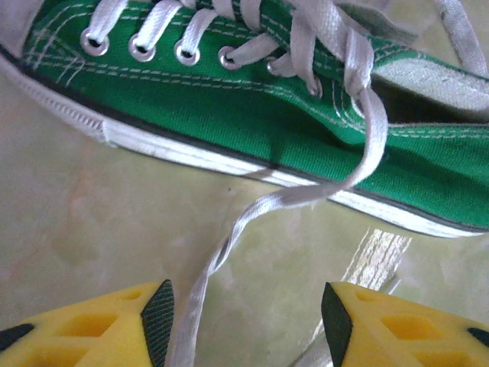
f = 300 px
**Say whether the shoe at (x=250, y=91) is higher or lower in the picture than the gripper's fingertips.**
higher

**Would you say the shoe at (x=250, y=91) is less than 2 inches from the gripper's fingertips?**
no

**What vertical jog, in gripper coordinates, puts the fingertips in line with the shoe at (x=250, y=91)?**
1.9 inches up

